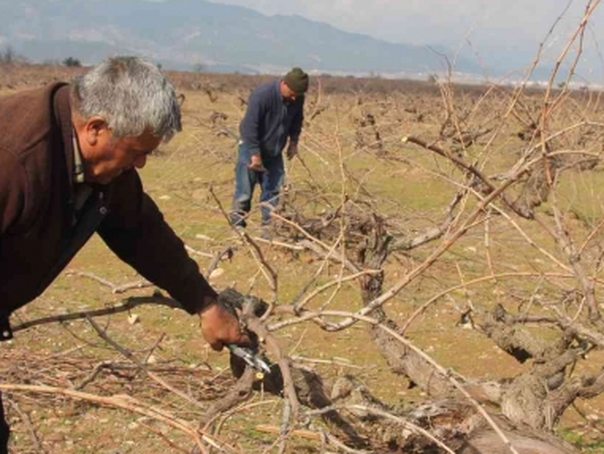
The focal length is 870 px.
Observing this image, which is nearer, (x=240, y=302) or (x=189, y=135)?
(x=240, y=302)

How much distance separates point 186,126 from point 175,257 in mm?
17186

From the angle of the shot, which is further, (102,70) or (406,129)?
(406,129)

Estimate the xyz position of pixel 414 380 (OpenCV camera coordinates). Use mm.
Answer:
(429, 583, 3312)

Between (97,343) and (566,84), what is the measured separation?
3452mm

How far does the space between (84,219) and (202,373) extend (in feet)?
7.78

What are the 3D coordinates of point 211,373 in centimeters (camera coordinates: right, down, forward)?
(-46, 75, 447)

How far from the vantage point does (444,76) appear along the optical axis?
490 centimetres

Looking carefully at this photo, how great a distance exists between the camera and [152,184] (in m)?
11.8

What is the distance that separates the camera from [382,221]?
4.37m

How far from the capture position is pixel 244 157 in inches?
301

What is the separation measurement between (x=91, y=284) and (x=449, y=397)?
4348 mm

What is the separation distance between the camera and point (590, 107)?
5.47 m

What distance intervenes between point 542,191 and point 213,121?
8528 millimetres

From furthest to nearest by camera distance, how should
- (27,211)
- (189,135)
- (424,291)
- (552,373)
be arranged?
(189,135) > (424,291) > (552,373) > (27,211)

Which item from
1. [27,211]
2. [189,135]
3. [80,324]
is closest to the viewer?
[27,211]

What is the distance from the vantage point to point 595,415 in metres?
4.44

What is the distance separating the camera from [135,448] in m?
3.81

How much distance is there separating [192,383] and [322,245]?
1.38 meters

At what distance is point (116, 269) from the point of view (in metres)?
7.18

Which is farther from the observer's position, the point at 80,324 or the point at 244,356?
the point at 80,324

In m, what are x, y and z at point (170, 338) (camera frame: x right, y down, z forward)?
(-0.83, 0.71, 5.54)

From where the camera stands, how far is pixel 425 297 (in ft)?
21.5
